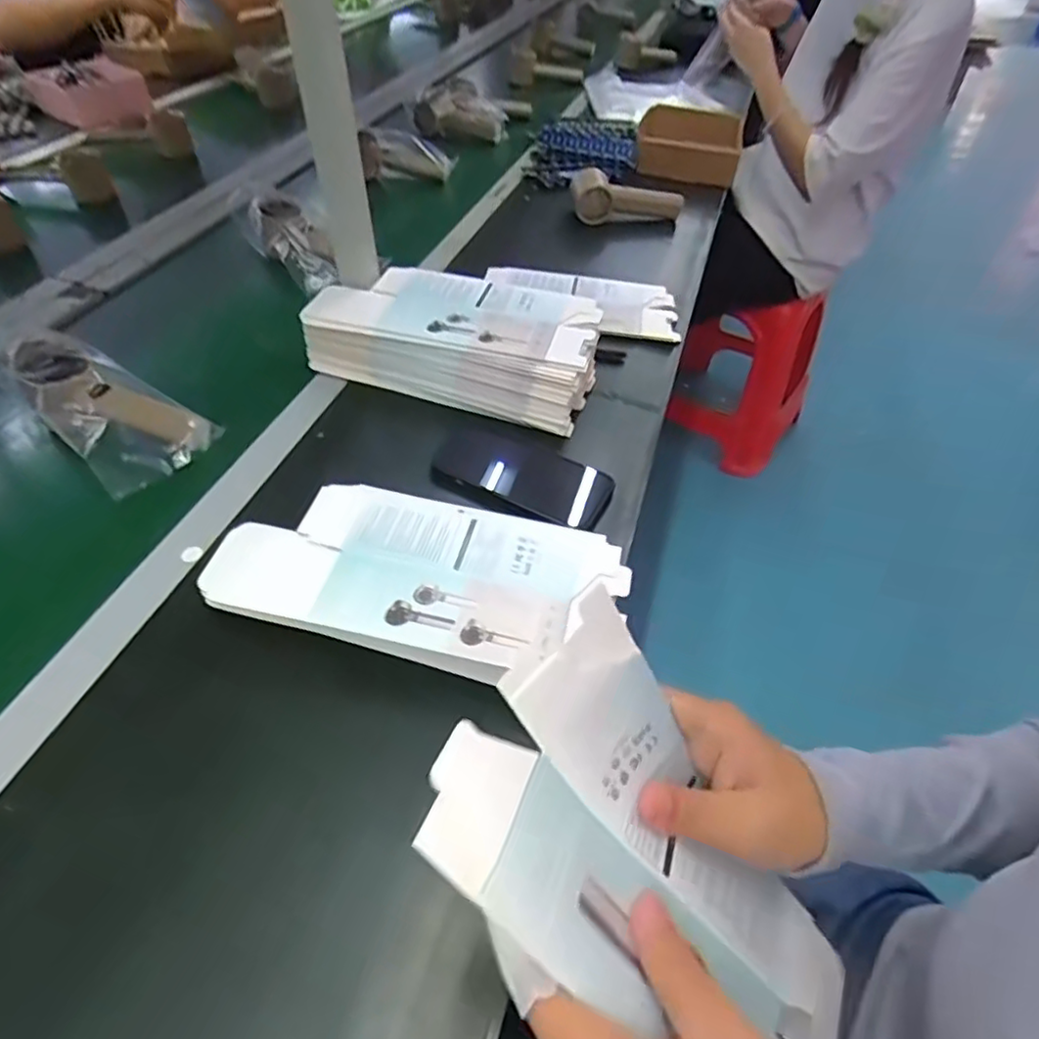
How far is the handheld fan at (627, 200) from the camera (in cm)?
94.5
